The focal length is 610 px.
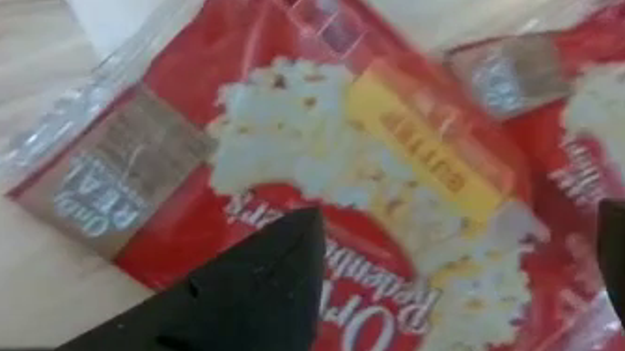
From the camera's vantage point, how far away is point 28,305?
0.164m

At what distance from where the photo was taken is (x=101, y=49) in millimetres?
172

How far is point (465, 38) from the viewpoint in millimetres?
215

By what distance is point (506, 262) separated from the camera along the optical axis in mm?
201

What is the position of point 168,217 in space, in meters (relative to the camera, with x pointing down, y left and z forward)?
(0.011, 0.037, 0.170)

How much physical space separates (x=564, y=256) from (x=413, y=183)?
6.7 centimetres

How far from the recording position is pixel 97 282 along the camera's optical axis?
17.2 centimetres

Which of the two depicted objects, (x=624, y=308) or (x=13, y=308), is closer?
(x=624, y=308)

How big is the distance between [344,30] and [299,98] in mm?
25

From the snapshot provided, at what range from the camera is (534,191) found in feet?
0.676

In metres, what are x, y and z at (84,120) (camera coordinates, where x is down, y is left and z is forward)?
(-0.015, 0.059, 0.168)

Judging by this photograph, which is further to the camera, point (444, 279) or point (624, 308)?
point (444, 279)

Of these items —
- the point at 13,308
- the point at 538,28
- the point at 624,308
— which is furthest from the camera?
the point at 538,28

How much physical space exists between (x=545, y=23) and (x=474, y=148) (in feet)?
0.233

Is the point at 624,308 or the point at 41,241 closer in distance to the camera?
the point at 624,308

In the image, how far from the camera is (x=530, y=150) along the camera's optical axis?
0.207 m

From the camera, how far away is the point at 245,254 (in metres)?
0.087

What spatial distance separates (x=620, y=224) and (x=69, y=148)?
0.135 m

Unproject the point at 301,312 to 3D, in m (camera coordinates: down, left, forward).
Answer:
(0.020, 0.001, 0.094)

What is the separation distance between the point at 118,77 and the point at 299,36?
0.051 metres

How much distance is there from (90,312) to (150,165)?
4.1cm

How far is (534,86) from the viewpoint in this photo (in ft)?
0.687

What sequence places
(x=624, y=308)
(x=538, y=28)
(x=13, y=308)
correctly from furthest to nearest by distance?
(x=538, y=28)
(x=13, y=308)
(x=624, y=308)
